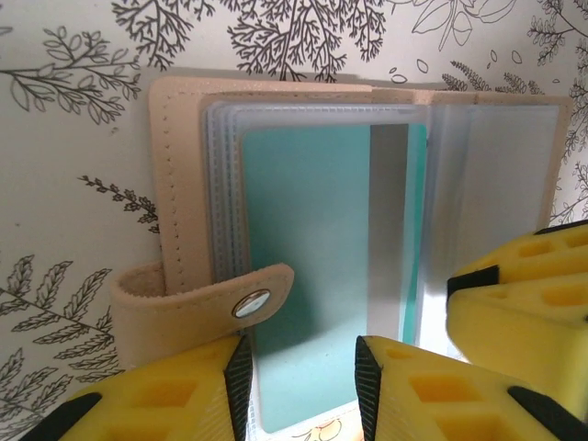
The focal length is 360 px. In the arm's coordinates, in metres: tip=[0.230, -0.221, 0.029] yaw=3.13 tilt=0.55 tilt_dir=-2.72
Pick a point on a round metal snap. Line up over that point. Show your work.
Round metal snap: pixel (254, 300)
Going straight down, the gripper lands at: (290, 338)
Gap right in the picture ~ -0.013 m
Gap up in the picture ~ 0.018 m
Picture right, in the arm's axes = (cos(yaw), sin(yaw)) = (cos(3.13), sin(3.13)) = (-1.000, 0.012)
Picture up, in the arm's axes = (-sin(yaw), cos(yaw)) = (-0.012, -1.000)
Move = gap right * picture right + gap up * picture up = -0.013 * (-1.000, 0.012) + 0.018 * (-0.012, -1.000) = (0.013, -0.018) m
Goal = tip + move = (0.230, -0.221) + (0.013, -0.018) = (0.243, -0.239) m
Distance to move = sqrt(0.013**2 + (-0.018)**2) = 0.022 m
Lined up before moving (within 0.02 m)? 0.022 >= 0.02, so no
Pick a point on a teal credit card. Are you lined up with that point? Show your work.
Teal credit card: pixel (313, 206)
Going straight down, the gripper lands at: (290, 338)
Gap right in the picture ~ 0.007 m
Gap up in the picture ~ 0.037 m
Picture right, in the arm's axes = (cos(yaw), sin(yaw)) = (cos(3.13), sin(3.13)) = (-1.000, 0.012)
Picture up, in the arm's axes = (-sin(yaw), cos(yaw)) = (-0.012, -1.000)
Move = gap right * picture right + gap up * picture up = 0.007 * (-1.000, 0.012) + 0.037 * (-0.012, -1.000) = (-0.007, -0.037) m
Goal = tip + move = (0.230, -0.221) + (-0.007, -0.037) = (0.223, -0.258) m
Distance to move = sqrt((-0.007)**2 + (-0.037)**2) = 0.038 m
Lined up (within 0.02 m)? 0.038 >= 0.02, so no
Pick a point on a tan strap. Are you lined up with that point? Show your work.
Tan strap: pixel (156, 325)
Going straight down, the gripper lands at: (290, 338)
Gap right in the picture ~ -0.035 m
Gap up in the picture ~ 0.018 m
Picture right, in the arm's axes = (cos(yaw), sin(yaw)) = (cos(3.13), sin(3.13)) = (-1.000, 0.012)
Picture up, in the arm's axes = (-sin(yaw), cos(yaw)) = (-0.012, -1.000)
Move = gap right * picture right + gap up * picture up = -0.035 * (-1.000, 0.012) + 0.018 * (-0.012, -1.000) = (0.035, -0.018) m
Goal = tip + move = (0.230, -0.221) + (0.035, -0.018) = (0.265, -0.239) m
Distance to move = sqrt(0.035**2 + (-0.018)**2) = 0.039 m
Lined up (within 0.02 m)? 0.039 >= 0.02, so no
